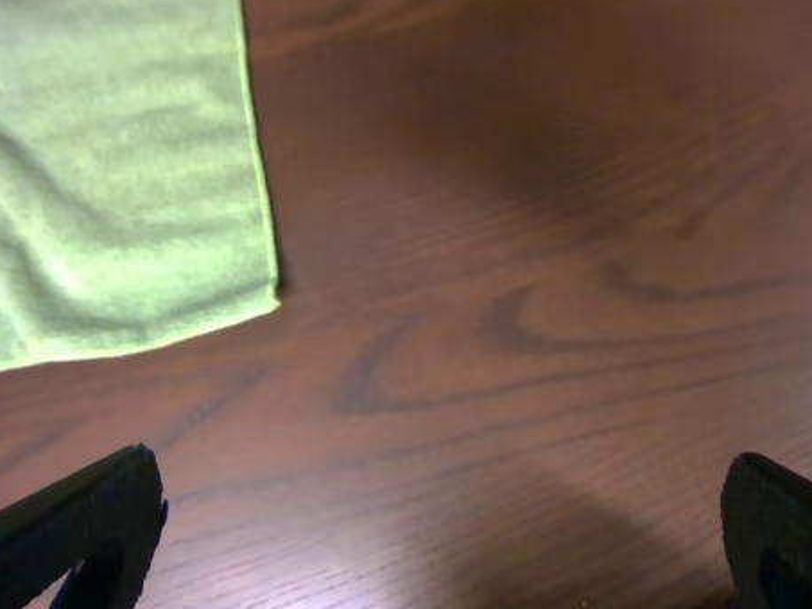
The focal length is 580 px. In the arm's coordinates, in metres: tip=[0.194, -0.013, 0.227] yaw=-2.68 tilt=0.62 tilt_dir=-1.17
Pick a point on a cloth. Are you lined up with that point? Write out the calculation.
Cloth: pixel (72, 235)
Spot straight below the gripper: (419, 425)
Gap right in the image ~ -0.200 m
Gap up in the image ~ 0.104 m
Image right, in the arm's axes = (cos(yaw), sin(yaw)) = (cos(-2.68), sin(-2.68)) = (-0.895, -0.445)
Image up, in the arm's axes = (-sin(yaw), cos(yaw)) = (0.445, -0.895)
Move = gap right * image right + gap up * image up = -0.200 * (-0.895, -0.445) + 0.104 * (0.445, -0.895) = (0.225, -0.004) m
Goal = tip + move = (0.194, -0.013) + (0.225, -0.004) = (0.419, -0.017) m
Length of the move = sqrt(0.225**2 + (-0.004)**2) = 0.225 m
Lined up (within 0.02 m)? 0.225 >= 0.02, so no
